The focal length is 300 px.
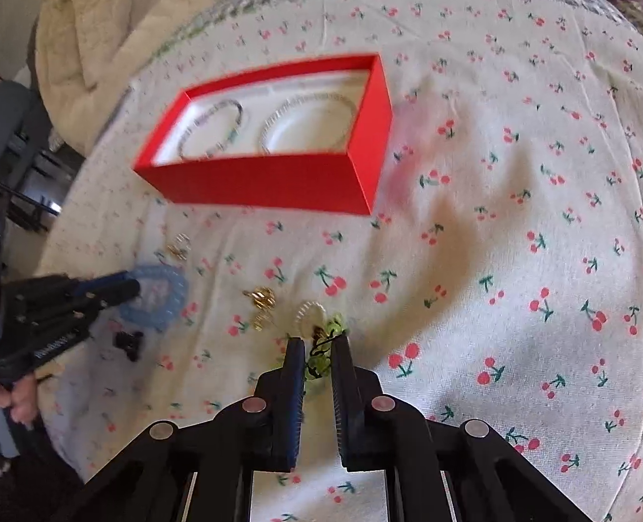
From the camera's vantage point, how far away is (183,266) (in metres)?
0.214

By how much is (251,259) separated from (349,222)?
0.067 metres

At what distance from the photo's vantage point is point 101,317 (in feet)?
0.738

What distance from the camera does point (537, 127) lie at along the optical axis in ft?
0.508

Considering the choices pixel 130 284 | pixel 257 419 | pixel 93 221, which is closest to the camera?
pixel 257 419

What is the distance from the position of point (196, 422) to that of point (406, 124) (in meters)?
0.244

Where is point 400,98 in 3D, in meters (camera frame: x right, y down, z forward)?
(0.061, -0.125, 0.203)

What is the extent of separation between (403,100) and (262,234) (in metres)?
0.145

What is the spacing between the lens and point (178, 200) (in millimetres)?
234

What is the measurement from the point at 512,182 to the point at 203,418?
0.233 metres

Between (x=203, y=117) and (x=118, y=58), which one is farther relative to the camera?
(x=118, y=58)

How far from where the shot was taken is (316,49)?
0.884 feet

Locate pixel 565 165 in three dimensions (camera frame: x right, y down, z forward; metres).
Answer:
(0.157, -0.062, 0.141)

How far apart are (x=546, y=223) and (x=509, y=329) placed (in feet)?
0.192

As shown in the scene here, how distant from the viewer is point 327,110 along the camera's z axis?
0.179 meters

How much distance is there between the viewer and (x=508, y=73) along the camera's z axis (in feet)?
0.558

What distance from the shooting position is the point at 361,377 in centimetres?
9.4

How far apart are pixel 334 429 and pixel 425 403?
45 millimetres

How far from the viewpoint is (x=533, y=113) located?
158 mm

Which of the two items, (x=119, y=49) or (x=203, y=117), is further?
(x=119, y=49)

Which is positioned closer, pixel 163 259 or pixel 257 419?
pixel 257 419

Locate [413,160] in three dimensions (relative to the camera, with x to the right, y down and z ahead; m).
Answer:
(0.058, -0.064, 0.181)

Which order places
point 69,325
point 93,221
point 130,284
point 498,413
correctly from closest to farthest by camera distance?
1. point 498,413
2. point 69,325
3. point 130,284
4. point 93,221
